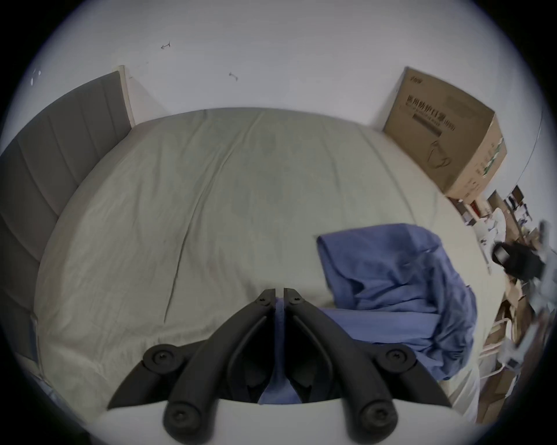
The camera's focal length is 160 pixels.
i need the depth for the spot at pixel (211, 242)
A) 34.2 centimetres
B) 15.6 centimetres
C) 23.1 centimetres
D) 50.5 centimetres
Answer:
C)
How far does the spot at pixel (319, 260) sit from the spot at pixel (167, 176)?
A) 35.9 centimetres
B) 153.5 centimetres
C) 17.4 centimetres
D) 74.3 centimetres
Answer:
A)
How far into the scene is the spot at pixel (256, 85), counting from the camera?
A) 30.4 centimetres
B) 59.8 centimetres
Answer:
B)
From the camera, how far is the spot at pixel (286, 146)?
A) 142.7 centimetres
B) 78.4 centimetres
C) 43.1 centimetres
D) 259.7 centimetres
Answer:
C)
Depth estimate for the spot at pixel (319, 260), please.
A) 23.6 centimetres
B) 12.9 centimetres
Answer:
A)
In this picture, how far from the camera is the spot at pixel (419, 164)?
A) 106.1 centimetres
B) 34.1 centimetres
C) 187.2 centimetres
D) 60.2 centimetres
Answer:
D)
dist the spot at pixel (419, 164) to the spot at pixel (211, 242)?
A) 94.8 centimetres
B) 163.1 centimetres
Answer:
A)
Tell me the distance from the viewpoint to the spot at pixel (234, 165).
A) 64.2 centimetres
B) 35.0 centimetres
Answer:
B)
